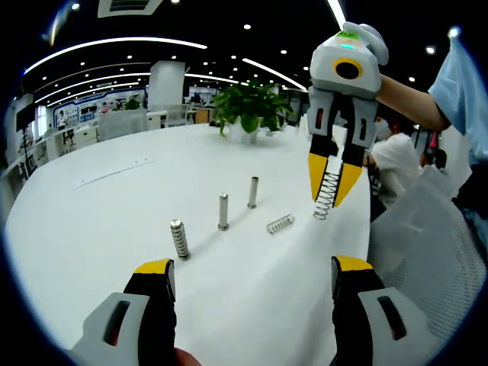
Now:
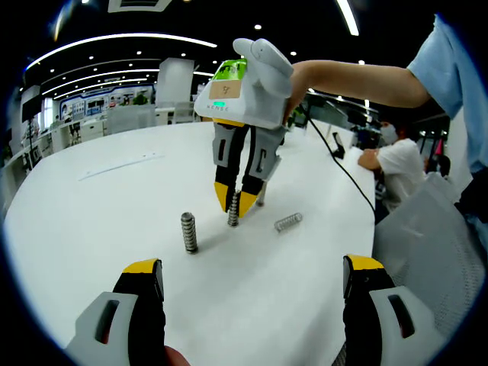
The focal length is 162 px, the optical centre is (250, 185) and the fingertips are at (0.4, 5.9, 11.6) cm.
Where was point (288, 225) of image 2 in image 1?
[280, 227]
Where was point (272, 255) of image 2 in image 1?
[265, 259]
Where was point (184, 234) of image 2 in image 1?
[174, 241]
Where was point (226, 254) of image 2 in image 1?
[219, 259]
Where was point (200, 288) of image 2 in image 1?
[193, 294]
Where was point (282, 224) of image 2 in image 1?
[274, 226]
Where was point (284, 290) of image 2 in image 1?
[277, 293]
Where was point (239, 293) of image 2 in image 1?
[232, 298]
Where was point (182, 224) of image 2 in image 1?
[172, 232]
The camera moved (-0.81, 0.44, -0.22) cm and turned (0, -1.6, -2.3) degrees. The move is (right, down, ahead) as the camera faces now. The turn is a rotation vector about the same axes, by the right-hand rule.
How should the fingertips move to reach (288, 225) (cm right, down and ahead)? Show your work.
Match in image 1: (280, 227)
Lens distortion: small
Without the rotation = (280, 227) rotated by (0, 1.6, 2.3) degrees = (283, 228)
Parallax in x = 283 - 288 = -5 px, too small to triangulate
Estimated depth ≈ 25.3 cm
Right of the camera ≈ 6.1 cm
Down from the camera ≈ 6.5 cm
Offset = (right, down, depth) - fingertips = (6.1, 6.5, 25.3) - (0.4, 5.9, 11.6) = (5.7, 0.6, 13.7) cm
Between the fingers? no
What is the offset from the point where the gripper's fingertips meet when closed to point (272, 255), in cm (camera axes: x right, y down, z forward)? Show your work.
Match in image 1: (265, 259)
Lens distortion: small
Without the rotation = (265, 259) rotated by (0, 1.6, 2.3) degrees = (267, 260)
Parallax in x = 267 - 272 = -5 px, too small to triangulate
Estimated depth ≈ 19.9 cm
Right of the camera ≈ 2.9 cm
Down from the camera ≈ 9.3 cm
Offset = (right, down, depth) - fingertips = (2.9, 9.3, 19.9) - (0.4, 5.9, 11.6) = (2.5, 3.4, 8.3) cm
Between the fingers? no
